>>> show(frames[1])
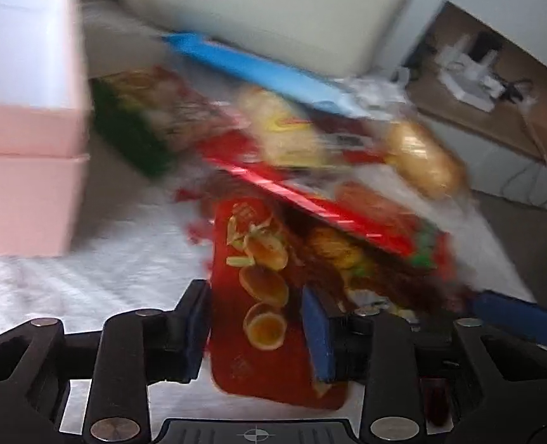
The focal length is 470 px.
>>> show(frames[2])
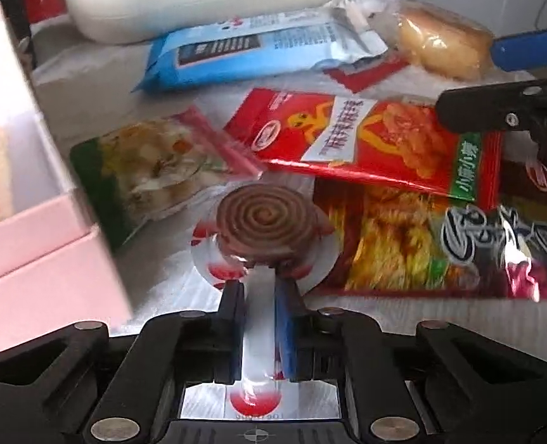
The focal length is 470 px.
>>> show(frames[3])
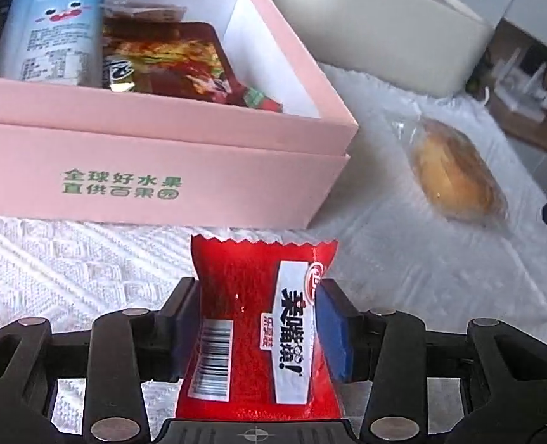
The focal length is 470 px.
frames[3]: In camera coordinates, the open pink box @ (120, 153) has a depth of 17 cm.
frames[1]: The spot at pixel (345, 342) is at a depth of 11 cm.
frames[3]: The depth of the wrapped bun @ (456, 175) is 30 cm.
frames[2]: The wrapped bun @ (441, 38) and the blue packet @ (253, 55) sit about 12 cm from each other.
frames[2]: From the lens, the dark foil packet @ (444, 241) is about 18 cm away.
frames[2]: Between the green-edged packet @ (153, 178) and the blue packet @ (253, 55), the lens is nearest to the green-edged packet.
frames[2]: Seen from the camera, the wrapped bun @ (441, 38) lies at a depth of 27 cm.
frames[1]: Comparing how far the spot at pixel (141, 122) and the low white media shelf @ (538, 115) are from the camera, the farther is the low white media shelf @ (538, 115).
